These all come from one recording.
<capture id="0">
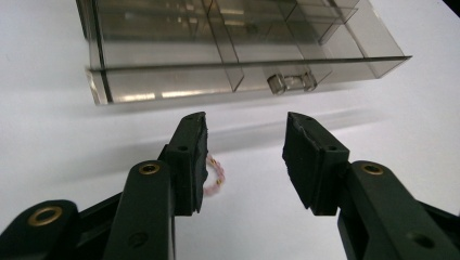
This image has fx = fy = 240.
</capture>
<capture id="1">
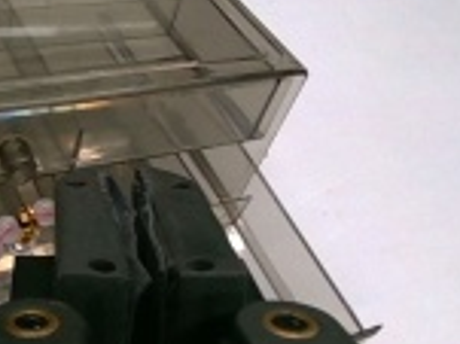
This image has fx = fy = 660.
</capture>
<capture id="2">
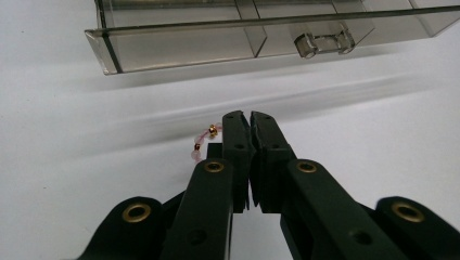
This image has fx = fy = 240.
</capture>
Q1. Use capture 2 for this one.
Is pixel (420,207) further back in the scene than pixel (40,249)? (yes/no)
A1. no

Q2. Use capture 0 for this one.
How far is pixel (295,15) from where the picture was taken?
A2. about 20.8 centimetres

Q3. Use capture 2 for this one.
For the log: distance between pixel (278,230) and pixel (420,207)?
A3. about 8.2 centimetres

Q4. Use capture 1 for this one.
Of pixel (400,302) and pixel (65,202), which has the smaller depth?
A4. pixel (65,202)

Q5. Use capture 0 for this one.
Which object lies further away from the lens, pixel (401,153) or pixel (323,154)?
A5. pixel (401,153)

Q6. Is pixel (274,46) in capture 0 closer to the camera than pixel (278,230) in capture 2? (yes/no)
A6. no

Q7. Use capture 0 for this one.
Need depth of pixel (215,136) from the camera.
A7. about 17.2 centimetres

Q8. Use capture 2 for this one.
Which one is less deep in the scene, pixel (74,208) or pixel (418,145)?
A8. pixel (74,208)

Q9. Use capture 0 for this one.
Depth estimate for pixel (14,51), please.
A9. about 15.7 centimetres

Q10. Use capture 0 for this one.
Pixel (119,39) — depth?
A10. about 18.4 centimetres

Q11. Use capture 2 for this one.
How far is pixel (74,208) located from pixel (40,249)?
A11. about 2.1 centimetres

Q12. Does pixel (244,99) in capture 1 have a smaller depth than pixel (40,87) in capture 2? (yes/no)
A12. no

